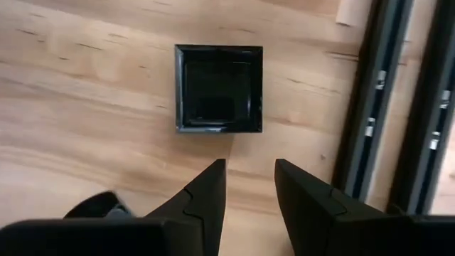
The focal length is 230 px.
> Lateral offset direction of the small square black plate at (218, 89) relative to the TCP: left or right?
Left.
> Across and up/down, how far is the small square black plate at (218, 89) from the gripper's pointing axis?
Left 2.1cm; up 2.1cm.
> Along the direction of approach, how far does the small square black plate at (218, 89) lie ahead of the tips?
~8.0cm.
